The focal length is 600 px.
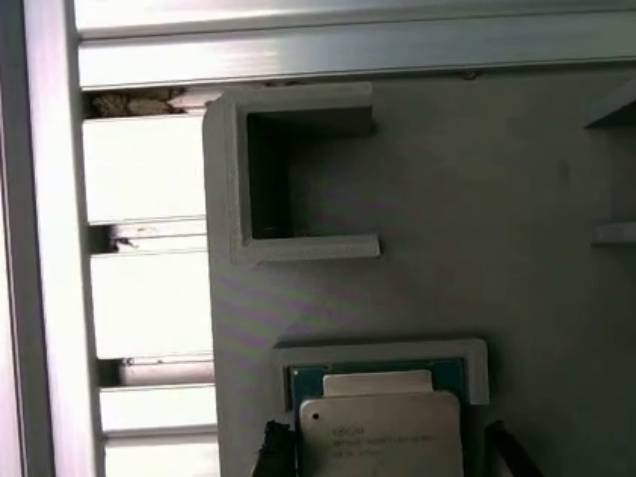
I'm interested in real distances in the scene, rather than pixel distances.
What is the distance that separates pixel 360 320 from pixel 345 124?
55mm

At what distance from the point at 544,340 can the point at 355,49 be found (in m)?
0.100

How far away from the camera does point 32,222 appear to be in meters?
0.184

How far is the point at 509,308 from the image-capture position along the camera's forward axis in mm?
165

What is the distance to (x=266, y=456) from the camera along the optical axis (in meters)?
0.134

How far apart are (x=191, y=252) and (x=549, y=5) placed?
0.127m

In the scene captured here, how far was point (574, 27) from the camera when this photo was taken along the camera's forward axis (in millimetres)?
170

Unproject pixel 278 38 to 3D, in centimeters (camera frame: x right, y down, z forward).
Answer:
(-1.1, -5.8, 17.7)

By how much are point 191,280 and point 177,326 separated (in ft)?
0.048

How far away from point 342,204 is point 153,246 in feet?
0.192

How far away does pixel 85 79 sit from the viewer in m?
0.181

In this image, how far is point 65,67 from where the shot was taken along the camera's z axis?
0.181 meters

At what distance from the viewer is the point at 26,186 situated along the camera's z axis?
18.4 cm

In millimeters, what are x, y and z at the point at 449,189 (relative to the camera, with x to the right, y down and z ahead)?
(37, -14, 167)

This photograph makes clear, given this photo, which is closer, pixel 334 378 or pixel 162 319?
pixel 334 378

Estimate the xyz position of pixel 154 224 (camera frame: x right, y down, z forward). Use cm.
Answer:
(-4.8, -0.4, 18.1)

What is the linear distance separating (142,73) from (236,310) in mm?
75

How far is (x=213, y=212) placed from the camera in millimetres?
172

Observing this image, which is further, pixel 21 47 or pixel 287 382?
pixel 21 47

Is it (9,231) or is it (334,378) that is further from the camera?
(9,231)

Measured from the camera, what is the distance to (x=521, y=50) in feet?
0.563
